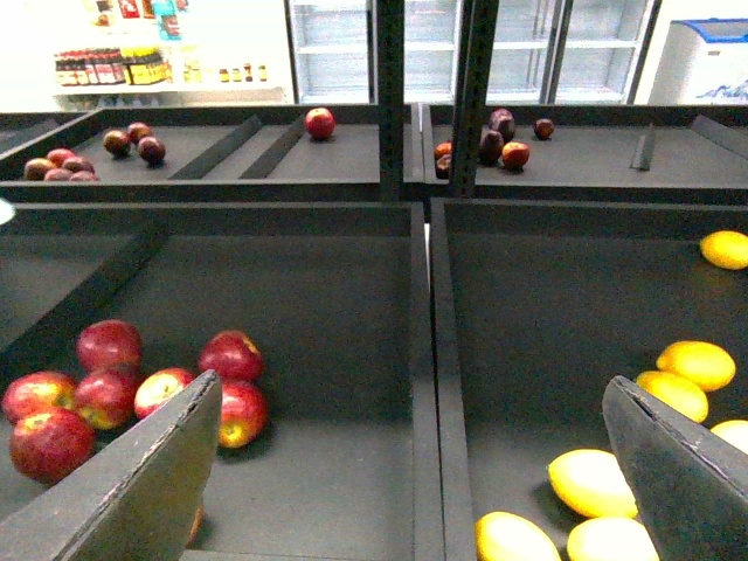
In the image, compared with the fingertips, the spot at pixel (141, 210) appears higher.
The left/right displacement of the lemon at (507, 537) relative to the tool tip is 11.1 cm to the right.
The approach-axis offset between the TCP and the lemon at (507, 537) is 17.0 cm.
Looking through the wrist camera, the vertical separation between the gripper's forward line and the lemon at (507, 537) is 33.2 cm down.
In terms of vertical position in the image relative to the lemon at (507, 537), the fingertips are further up.
